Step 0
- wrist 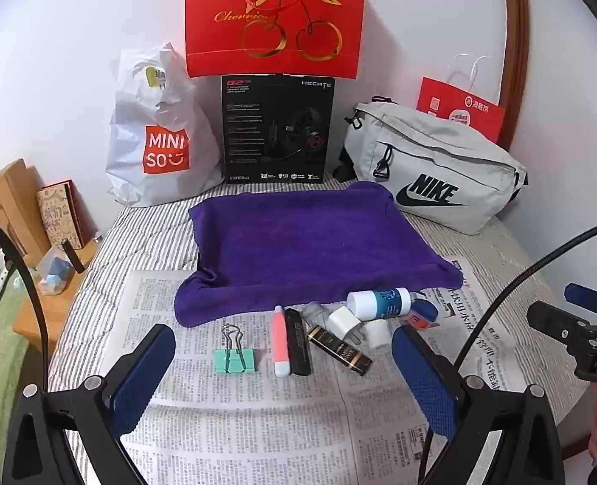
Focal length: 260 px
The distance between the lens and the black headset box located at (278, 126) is forty-seven centimetres.
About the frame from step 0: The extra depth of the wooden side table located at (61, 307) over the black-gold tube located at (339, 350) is seventeen centimetres.
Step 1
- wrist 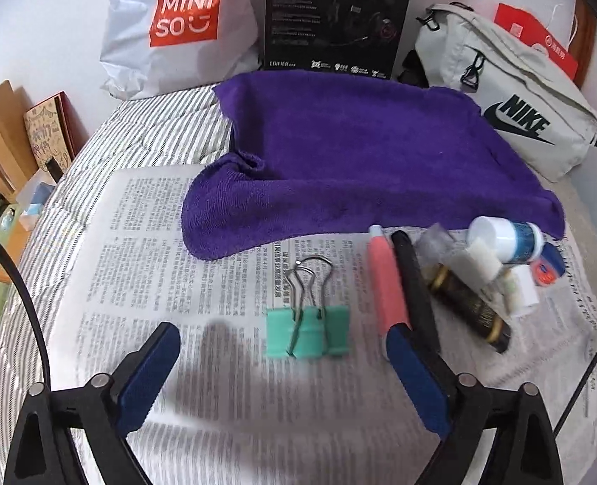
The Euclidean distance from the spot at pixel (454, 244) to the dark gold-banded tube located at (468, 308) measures four centimetres.
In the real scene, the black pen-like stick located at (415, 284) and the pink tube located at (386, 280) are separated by two centimetres, point to point.
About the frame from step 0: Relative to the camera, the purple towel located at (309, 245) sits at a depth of forty centimetres.
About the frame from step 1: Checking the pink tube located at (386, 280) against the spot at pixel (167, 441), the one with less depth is the spot at pixel (167, 441).
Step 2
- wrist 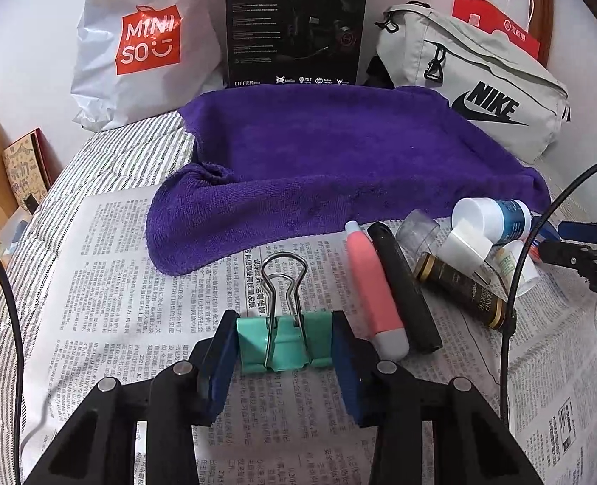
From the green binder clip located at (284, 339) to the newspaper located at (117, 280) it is eleven centimetres.
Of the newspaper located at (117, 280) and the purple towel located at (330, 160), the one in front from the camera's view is the newspaper.
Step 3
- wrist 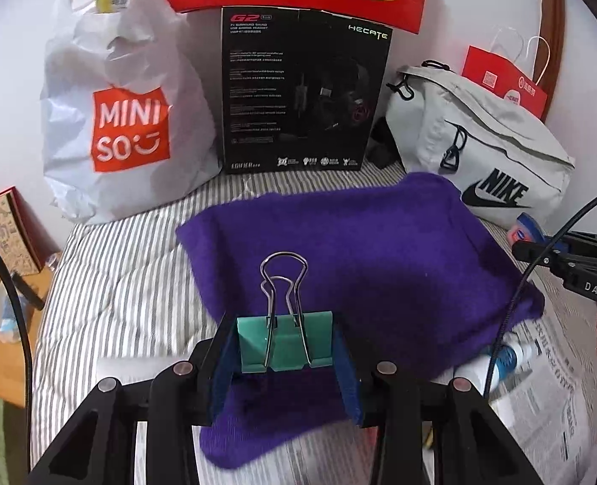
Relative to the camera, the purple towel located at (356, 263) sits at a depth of twenty-six centimetres.
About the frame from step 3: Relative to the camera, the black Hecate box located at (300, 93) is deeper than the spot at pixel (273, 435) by sixteen centimetres.
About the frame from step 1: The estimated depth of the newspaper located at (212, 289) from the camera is fourteen centimetres.
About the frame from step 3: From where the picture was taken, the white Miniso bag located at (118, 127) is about eighteen centimetres away.
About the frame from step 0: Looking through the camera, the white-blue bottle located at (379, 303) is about twenty-nine centimetres away.
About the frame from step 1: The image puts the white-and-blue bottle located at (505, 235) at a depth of fourteen centimetres.
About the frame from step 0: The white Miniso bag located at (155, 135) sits thirty-seven centimetres from the camera.
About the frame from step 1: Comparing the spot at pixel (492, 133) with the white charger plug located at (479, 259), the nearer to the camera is the white charger plug located at (479, 259).
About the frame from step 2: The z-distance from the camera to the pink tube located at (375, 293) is thirteen centimetres.
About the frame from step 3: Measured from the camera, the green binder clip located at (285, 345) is ten centimetres away.
